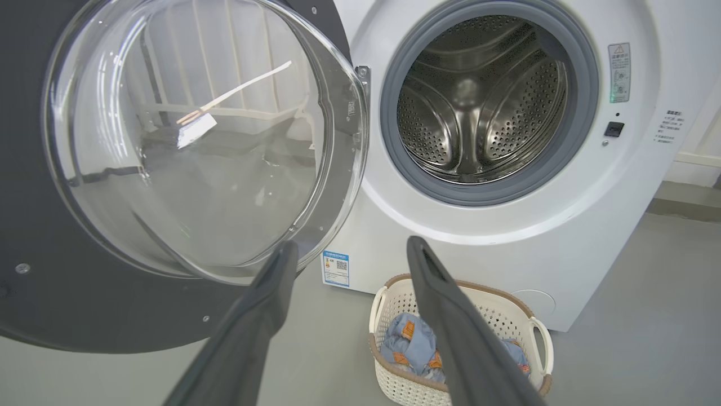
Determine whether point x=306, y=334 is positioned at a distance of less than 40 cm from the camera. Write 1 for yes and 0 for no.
0
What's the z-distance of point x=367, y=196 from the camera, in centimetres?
54.1 cm
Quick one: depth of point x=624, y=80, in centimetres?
36.7 cm
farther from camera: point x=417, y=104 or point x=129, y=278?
Point x=417, y=104
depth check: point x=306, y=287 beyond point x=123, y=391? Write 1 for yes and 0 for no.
1
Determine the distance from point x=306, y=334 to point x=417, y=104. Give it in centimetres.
63.0 cm
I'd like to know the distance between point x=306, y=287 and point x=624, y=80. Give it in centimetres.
72.3 cm
